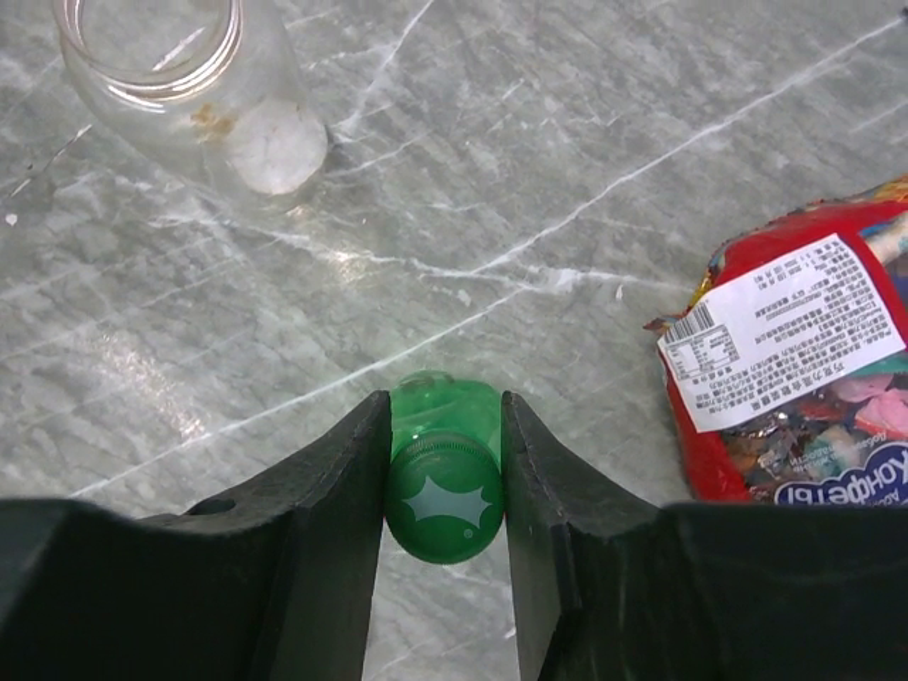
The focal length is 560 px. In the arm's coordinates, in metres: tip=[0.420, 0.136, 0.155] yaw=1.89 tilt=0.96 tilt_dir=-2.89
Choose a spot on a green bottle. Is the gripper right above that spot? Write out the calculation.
Green bottle: at (446, 490)
Going straight down, the gripper lands at: (440, 402)
Gap right in the image ≈ -0.001 m
Gap up in the image ≈ -0.018 m
Image right, in the arm's axes = (cos(yaw), sin(yaw)) = (cos(1.89), sin(1.89)) = (-0.314, 0.949)
Image up, in the arm's axes = (-sin(yaw), cos(yaw)) = (-0.949, -0.314)
Move = gap right · image right + gap up · image up = -0.001 · (-0.314, 0.949) + (-0.018) · (-0.949, -0.314) = (0.017, 0.005) m
Goal = tip + move = (0.420, 0.136) + (0.017, 0.005) = (0.437, 0.141) m
Length of the move = √(0.017² + 0.005²) = 0.018 m
Lined up (within 0.02 m)? 0.018 < 0.02, so yes
